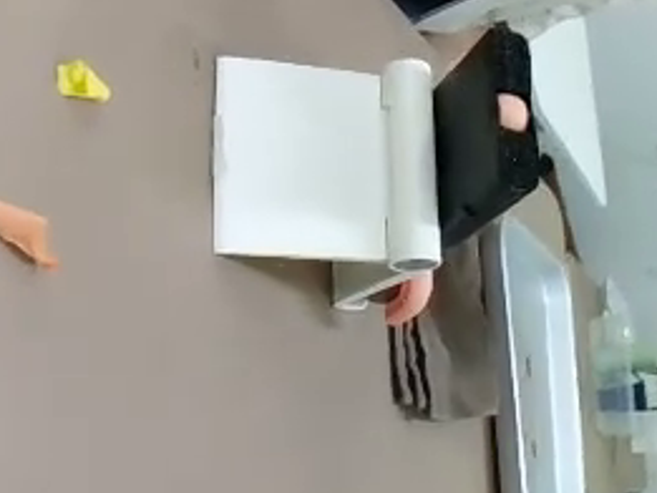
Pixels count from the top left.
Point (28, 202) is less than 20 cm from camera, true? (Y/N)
N
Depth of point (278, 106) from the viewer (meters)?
0.454 m
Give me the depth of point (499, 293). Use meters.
0.805 m
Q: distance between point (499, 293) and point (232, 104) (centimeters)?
42.5 cm
